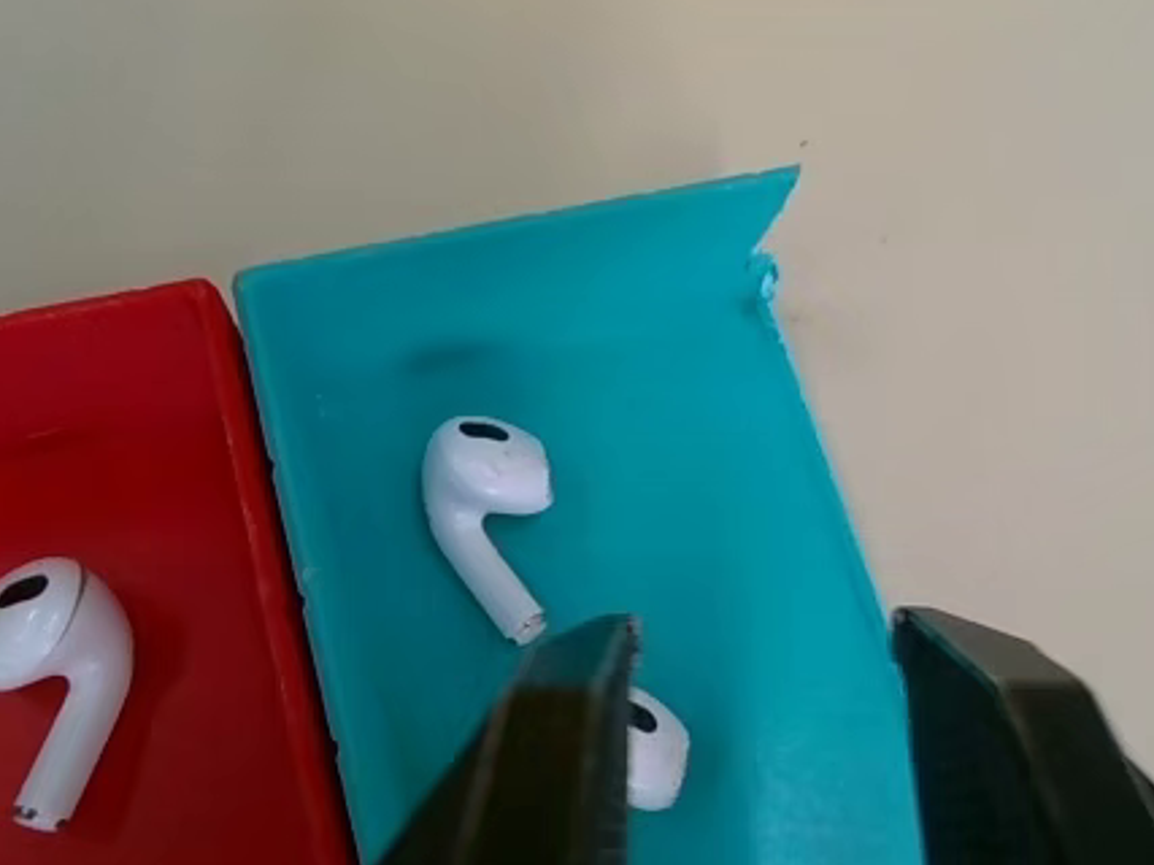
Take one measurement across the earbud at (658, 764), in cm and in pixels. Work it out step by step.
Actual span ≈ 1.5 cm
Edge pixels: (657, 810), (661, 704)
Span in pixels = sqrt((661 - 657)^2 + (810 - 704)^2) = 106 px
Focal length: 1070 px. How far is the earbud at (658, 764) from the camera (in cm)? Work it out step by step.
Distance from the camera = focal length * actual span / span in pixels = 1070 * 1.5 / 106 = 15.1 cm
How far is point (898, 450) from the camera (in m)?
0.188
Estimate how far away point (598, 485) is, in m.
0.175
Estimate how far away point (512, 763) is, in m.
0.070
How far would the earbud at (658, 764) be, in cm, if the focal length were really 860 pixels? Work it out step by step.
Distance from the camera = focal length * actual span / span in pixels = 860 * 1.5 / 106 = 12.2 cm
